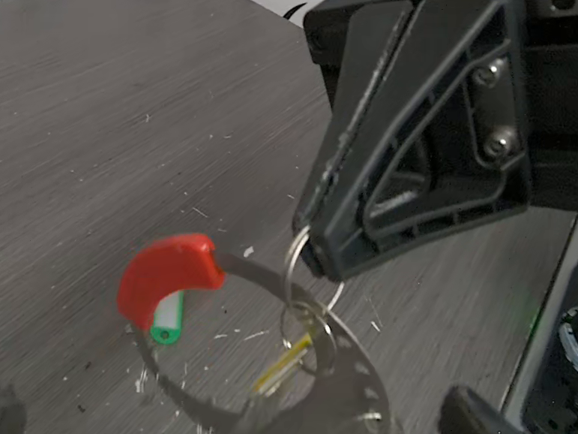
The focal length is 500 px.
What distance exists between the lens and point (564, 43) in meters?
0.146

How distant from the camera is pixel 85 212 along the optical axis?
423 mm

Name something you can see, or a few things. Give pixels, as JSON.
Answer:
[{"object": "keyring", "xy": [169, 274]}, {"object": "keys", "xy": [281, 363]}]

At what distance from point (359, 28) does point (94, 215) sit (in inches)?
13.23

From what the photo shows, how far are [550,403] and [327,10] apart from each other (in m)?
0.348

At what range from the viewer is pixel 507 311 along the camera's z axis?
470 millimetres

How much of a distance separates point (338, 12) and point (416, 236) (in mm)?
76

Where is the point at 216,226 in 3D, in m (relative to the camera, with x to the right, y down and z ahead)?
(-0.066, 0.006, 0.450)

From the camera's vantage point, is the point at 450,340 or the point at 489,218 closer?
the point at 489,218

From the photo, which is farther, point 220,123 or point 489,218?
point 220,123

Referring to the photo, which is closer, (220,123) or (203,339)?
(203,339)

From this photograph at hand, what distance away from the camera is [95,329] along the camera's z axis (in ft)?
1.182

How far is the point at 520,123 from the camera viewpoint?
0.151m

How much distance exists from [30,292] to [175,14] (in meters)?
0.470

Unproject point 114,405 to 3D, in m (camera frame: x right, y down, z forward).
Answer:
(-0.114, 0.111, 0.333)

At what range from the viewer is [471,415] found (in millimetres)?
94

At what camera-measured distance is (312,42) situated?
0.182m

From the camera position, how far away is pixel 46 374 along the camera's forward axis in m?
0.333
